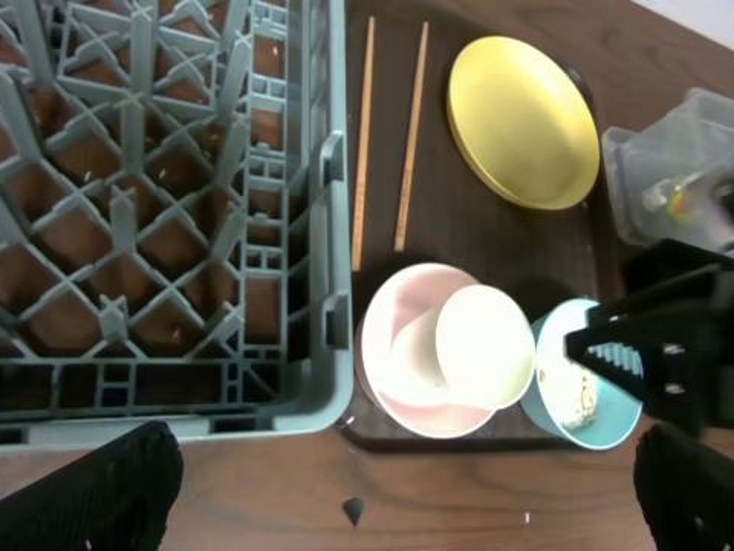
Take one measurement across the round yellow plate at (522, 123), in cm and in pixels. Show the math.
Actual size ≈ 18.5 cm
Edge pixels: (465, 49), (579, 201)
Size in pixels = √((579 - 465)² + (201 - 49)²) = 190 px
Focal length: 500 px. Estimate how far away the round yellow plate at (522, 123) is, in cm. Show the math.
Distance = focal length × actual size / size in pixels = 500 × 18.5 / 190 = 48.7 cm
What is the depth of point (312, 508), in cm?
32.4
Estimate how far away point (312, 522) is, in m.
0.322
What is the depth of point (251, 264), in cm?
33.7
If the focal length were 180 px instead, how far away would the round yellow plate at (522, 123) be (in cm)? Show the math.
Distance = focal length × actual size / size in pixels = 180 × 18.5 / 190 = 17.5 cm
